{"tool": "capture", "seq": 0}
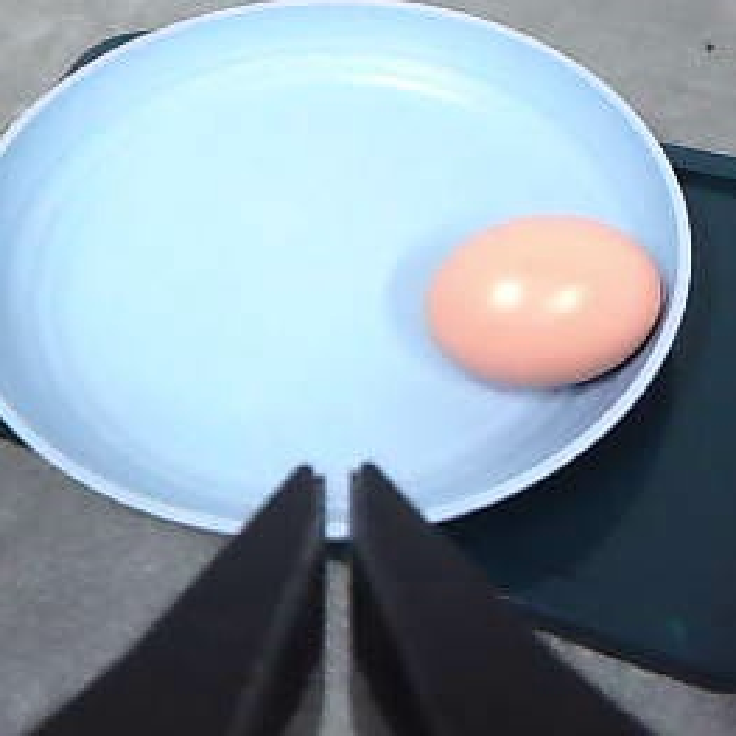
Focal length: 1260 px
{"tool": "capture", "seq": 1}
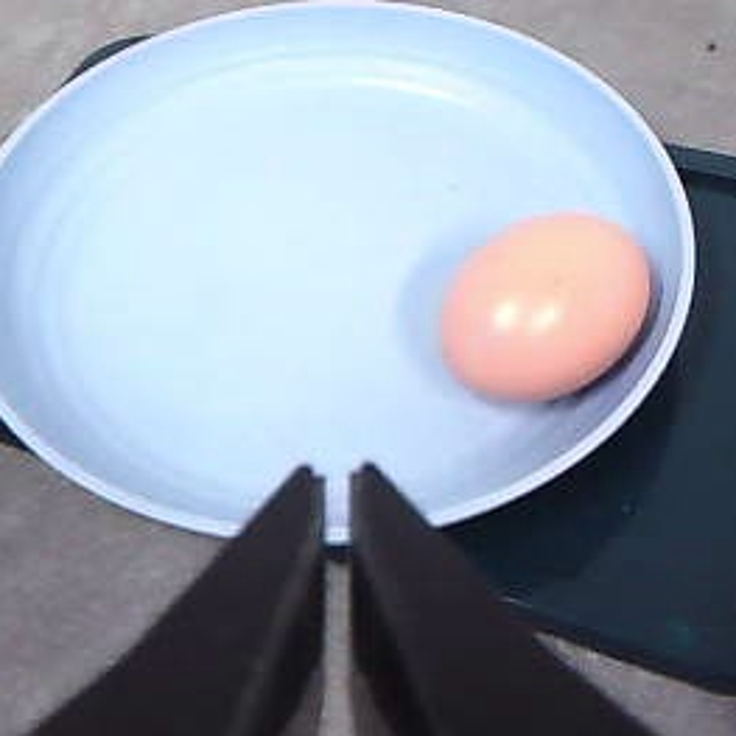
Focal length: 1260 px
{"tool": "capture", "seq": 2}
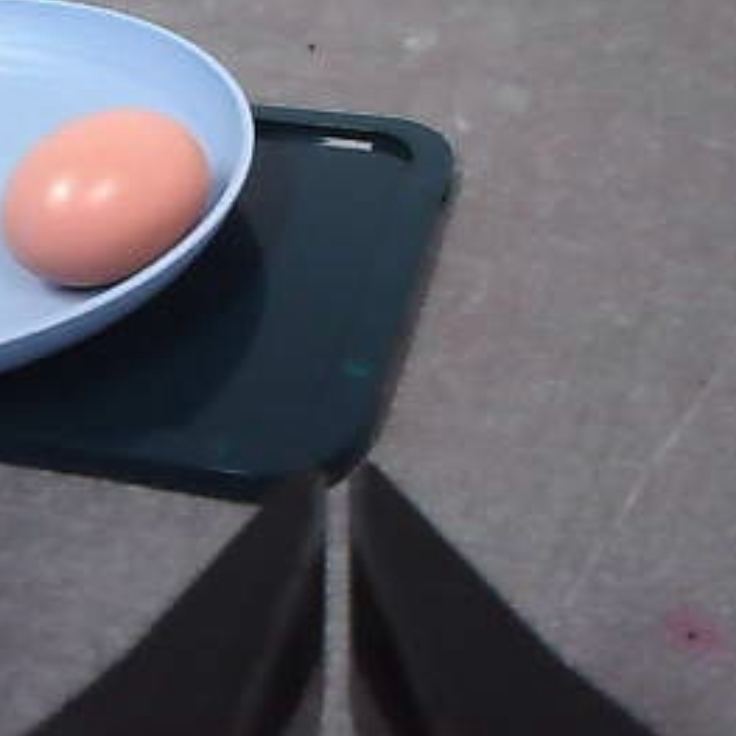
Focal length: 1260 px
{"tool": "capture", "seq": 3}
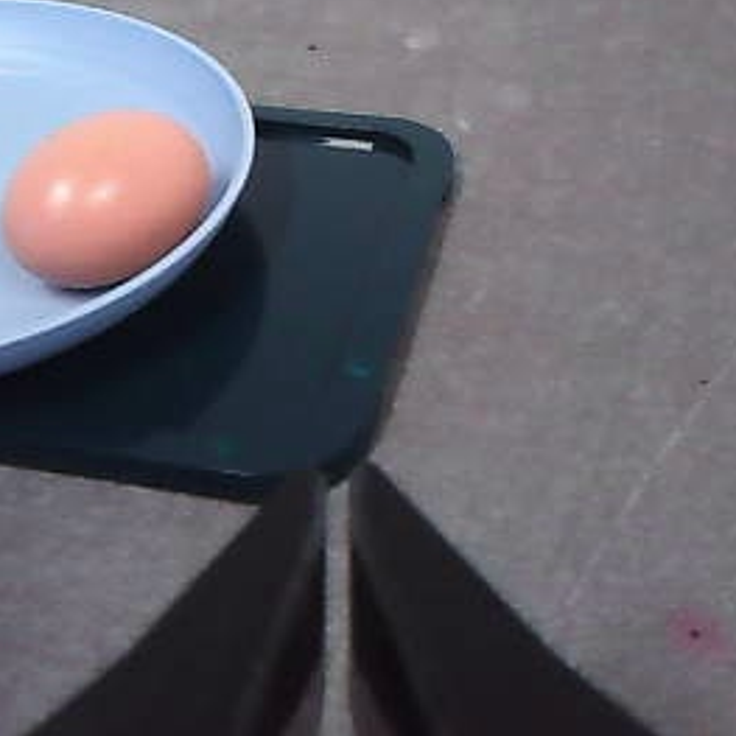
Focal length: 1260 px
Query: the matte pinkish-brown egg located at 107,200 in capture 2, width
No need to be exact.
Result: 6 cm.
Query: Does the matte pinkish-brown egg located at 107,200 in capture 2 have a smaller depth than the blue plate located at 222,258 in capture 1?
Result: Yes.
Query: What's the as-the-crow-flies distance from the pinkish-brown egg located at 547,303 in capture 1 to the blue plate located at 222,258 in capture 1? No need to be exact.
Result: 11 cm.
